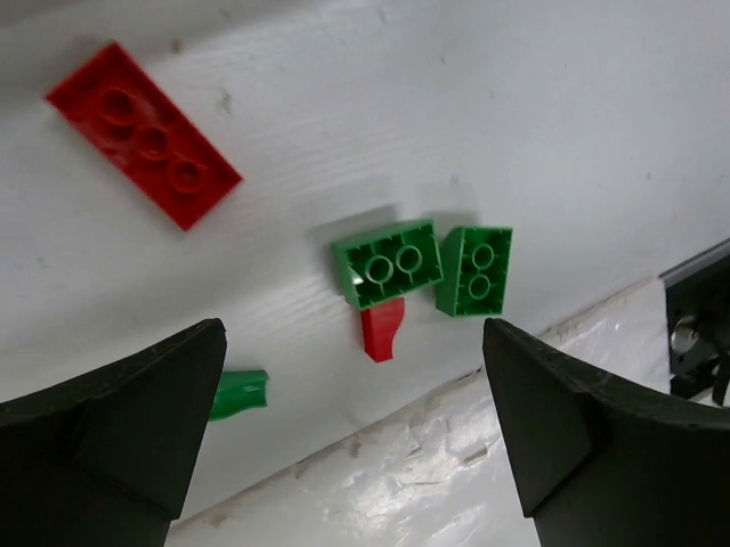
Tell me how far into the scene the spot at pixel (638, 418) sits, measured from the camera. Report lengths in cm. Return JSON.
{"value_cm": 6.5}
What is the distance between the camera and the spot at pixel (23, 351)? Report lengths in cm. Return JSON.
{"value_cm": 18.2}
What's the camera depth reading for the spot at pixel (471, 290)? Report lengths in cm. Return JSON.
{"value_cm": 23.8}
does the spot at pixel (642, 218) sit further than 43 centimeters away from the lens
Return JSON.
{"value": false}
